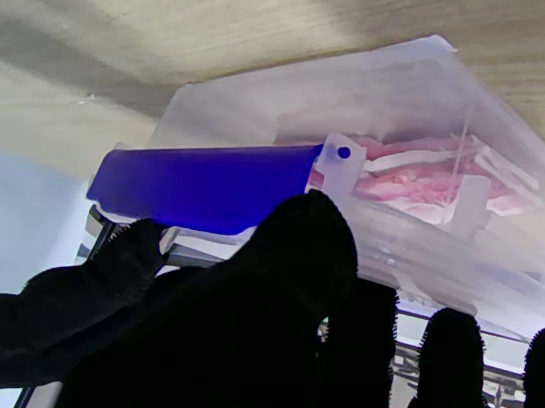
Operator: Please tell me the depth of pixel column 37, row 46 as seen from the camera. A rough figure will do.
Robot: 12 inches
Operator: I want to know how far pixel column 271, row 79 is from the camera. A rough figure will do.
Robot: 8 inches
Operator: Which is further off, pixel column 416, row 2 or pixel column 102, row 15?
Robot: Pixel column 102, row 15
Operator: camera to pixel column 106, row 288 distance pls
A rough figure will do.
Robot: 8 inches
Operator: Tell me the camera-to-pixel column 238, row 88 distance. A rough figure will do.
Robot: 9 inches
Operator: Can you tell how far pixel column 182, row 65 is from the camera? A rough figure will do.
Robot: 9 inches
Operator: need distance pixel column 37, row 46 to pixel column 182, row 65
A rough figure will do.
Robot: 4 inches
